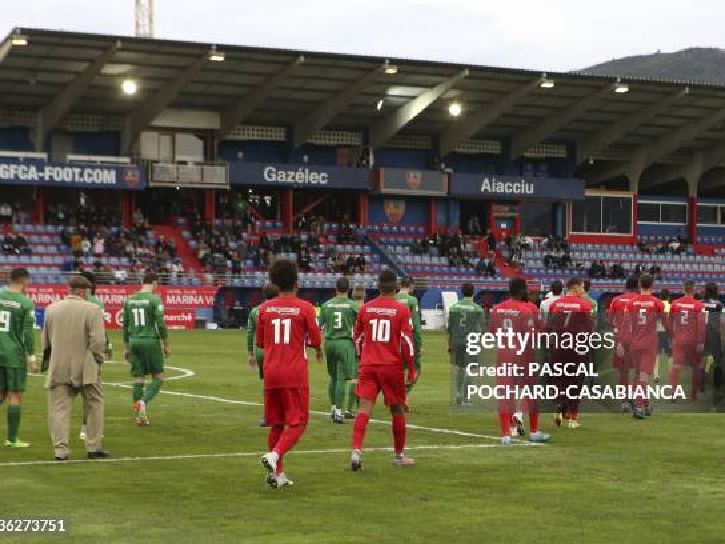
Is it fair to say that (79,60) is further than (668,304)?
Yes

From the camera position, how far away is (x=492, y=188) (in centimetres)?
6956

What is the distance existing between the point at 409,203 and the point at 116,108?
1613 centimetres

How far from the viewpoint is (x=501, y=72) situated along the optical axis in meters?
61.9

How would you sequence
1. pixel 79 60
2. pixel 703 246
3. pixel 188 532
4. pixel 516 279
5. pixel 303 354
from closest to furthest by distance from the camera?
pixel 188 532
pixel 303 354
pixel 516 279
pixel 79 60
pixel 703 246

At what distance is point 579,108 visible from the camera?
6627 centimetres

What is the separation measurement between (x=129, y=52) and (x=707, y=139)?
33.6 meters

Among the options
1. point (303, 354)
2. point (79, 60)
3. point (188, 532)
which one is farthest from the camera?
point (79, 60)

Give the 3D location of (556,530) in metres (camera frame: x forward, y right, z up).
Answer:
(11.12, 1.56, -2.07)

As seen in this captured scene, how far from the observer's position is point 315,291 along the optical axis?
196ft

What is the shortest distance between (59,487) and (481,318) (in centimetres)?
1053

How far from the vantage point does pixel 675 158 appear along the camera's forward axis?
7682 cm

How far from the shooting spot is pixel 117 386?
87.4 feet

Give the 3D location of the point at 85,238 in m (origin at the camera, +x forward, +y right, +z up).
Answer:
(58.09, -11.56, 1.42)

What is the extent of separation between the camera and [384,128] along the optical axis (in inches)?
2630

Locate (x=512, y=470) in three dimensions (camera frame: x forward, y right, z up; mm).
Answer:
(14781, 1600, -2112)

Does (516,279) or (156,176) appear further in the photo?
(156,176)

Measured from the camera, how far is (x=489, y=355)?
19.9 metres

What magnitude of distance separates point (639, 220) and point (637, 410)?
57255 millimetres

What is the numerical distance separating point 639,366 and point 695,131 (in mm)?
51962

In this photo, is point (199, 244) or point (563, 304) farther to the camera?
point (199, 244)

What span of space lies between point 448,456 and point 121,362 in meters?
19.5

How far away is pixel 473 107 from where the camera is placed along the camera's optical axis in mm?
66197
